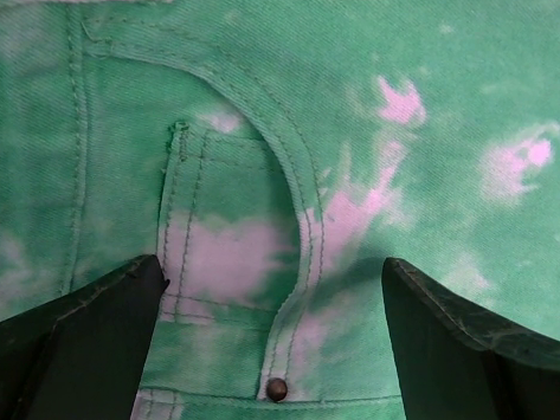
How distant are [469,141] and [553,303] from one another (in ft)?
0.260

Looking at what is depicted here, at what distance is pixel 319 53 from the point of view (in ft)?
0.427

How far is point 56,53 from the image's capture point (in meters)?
0.122

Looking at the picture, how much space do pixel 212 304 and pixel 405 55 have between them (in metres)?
0.097

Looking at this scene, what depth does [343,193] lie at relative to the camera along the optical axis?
0.144 meters

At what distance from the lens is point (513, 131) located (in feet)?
0.481

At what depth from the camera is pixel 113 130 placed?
5.16 inches

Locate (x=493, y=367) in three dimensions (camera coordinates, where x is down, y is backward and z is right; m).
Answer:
(0.024, -0.069, 0.032)

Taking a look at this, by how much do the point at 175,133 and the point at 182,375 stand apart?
0.270ft

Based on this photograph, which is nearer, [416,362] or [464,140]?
[416,362]

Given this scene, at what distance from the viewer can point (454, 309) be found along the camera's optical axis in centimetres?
9.7

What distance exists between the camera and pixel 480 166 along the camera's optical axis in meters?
0.149

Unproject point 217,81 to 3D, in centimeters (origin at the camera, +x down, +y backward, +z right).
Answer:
(-3.6, -12.9, -1.7)

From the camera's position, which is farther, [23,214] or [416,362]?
[23,214]

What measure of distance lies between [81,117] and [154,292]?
0.184 ft

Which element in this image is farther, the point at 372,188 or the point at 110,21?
the point at 372,188

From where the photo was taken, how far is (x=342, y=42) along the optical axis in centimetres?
13.0

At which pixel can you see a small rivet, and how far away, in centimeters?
(276, 389), 16.6 centimeters
